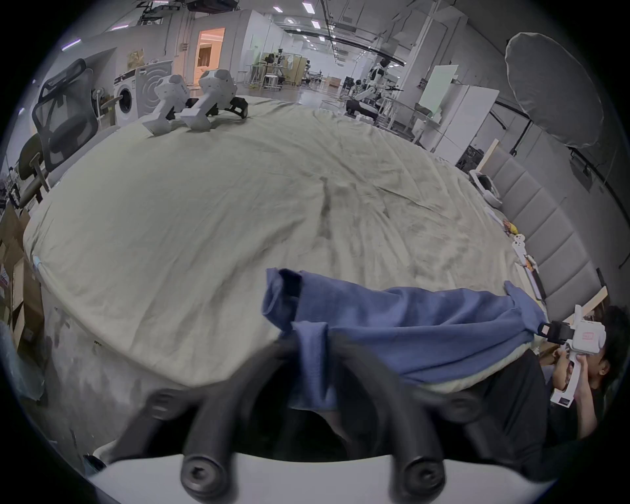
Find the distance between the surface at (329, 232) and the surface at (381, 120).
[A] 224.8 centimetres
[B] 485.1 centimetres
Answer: B
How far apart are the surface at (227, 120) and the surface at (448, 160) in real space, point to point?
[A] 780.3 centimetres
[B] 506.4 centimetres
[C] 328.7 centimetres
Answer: C
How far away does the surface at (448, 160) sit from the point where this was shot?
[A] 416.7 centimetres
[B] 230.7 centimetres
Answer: B
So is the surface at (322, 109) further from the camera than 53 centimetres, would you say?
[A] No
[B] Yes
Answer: B
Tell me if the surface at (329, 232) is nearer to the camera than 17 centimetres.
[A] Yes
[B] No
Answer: B
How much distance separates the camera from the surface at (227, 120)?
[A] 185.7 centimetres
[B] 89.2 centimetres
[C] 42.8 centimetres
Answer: C
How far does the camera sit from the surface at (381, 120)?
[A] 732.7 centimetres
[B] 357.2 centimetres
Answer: B
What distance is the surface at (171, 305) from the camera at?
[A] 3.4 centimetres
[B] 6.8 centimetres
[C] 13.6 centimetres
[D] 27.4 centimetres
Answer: C
